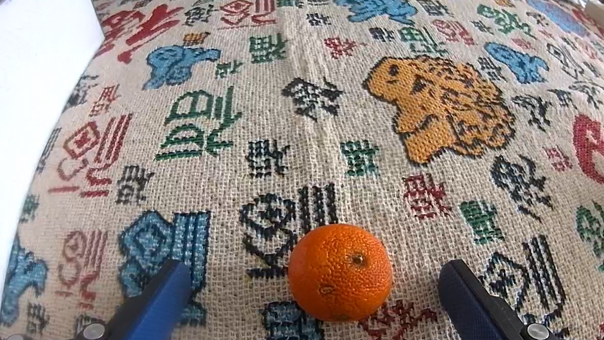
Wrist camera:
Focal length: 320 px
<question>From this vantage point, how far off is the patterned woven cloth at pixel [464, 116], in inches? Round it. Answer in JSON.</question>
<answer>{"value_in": 6}</answer>
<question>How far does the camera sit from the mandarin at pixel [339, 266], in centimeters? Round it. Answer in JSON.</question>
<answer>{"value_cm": 9}</answer>
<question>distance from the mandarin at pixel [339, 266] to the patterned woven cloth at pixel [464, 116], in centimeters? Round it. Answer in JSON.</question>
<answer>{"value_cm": 12}</answer>
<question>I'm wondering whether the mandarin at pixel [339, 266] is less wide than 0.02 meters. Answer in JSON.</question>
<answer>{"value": false}</answer>
